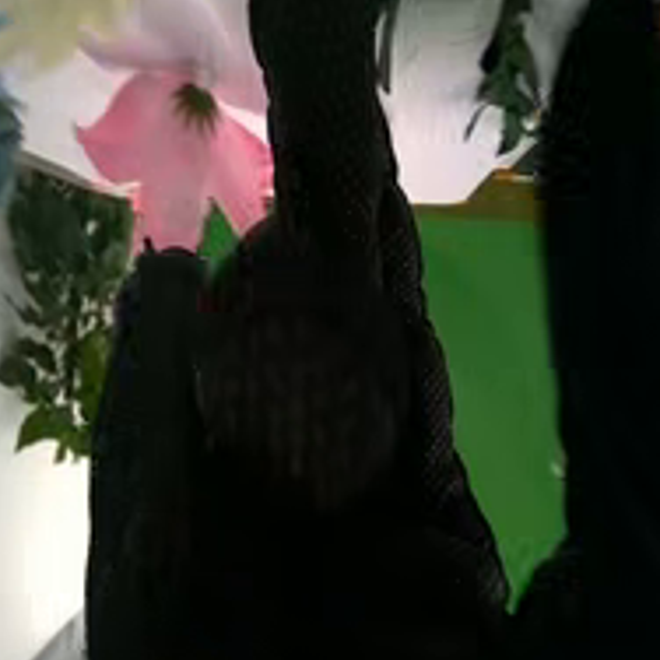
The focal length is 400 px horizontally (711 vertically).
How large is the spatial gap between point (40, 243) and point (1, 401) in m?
0.655

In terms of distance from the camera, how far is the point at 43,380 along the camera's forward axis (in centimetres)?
277.4

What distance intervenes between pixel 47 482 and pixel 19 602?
1.665 feet

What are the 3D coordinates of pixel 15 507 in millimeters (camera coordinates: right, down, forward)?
(-2284, 725, 2778)

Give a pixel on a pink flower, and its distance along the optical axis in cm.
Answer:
(163, 121), 13.4 cm

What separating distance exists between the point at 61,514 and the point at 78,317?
1.027 metres

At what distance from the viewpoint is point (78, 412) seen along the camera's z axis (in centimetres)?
295.6

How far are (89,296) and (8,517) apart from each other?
1032 mm

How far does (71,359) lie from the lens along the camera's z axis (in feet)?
9.530

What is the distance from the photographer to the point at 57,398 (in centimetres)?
285.7

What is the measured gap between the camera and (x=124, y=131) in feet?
0.445

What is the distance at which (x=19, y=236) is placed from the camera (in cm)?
258.2

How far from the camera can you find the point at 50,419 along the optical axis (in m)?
2.810

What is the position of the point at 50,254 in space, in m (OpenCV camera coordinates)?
(-1.941, -0.296, 2.645)

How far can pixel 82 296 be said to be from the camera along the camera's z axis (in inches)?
111.51
